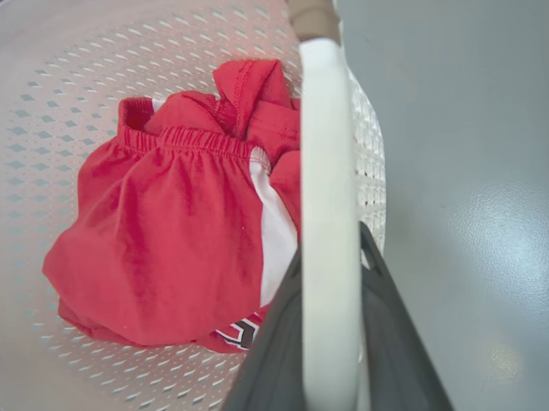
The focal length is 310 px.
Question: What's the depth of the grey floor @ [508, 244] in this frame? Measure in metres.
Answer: 0.158 metres

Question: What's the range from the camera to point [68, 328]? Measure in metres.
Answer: 0.244 metres

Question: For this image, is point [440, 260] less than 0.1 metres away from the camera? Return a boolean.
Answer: False

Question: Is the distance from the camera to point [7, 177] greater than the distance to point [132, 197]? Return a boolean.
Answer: True

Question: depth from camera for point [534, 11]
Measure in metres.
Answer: 0.153 metres

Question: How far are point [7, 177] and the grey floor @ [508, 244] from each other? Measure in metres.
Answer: 0.338 metres

